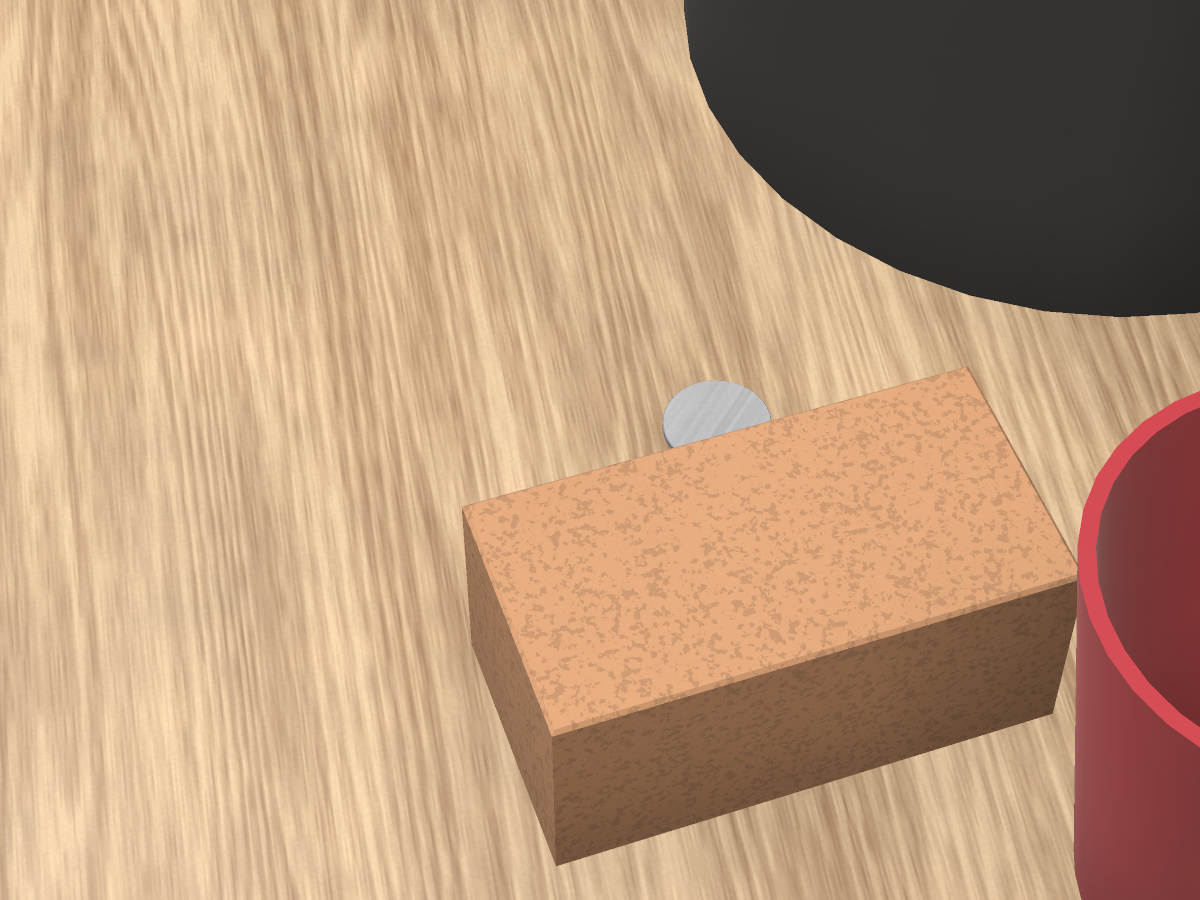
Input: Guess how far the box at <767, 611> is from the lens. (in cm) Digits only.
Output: 49.3
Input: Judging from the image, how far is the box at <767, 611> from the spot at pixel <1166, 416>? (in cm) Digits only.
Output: 8.2
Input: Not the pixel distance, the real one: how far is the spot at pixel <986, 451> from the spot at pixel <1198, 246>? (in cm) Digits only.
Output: 9.7
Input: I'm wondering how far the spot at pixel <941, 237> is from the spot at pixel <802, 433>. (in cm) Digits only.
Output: 9.4
